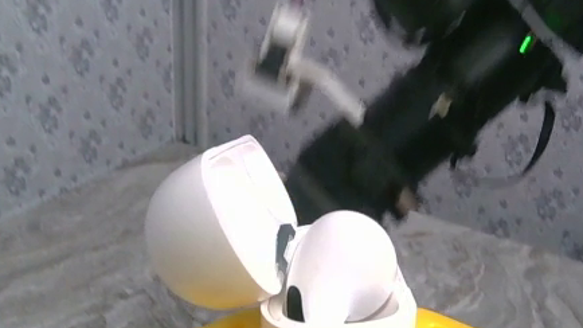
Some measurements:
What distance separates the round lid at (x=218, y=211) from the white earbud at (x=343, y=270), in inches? Approximately 0.8 inches.
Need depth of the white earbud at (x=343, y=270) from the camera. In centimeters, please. Approximately 7.2 centimeters.
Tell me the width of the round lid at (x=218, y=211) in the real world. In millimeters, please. Approximately 20 millimeters.
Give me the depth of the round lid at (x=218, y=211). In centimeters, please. Approximately 6.3 centimeters.
